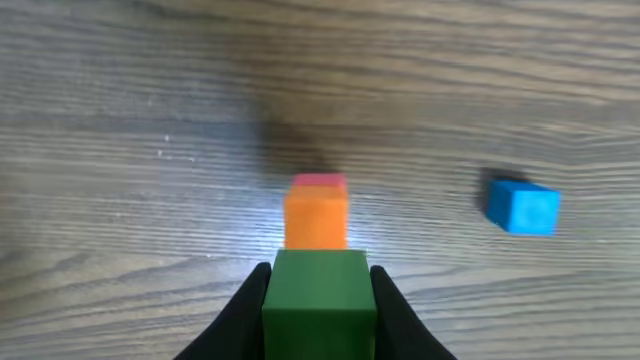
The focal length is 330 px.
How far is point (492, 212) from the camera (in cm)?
20.5
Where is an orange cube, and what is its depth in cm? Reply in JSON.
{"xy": [315, 222], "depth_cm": 13.3}
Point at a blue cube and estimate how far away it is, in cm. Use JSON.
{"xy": [523, 208], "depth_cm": 18.4}
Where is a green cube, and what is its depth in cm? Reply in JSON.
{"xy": [320, 288], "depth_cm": 8.0}
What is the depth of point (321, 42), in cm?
19.2
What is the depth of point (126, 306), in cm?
22.6
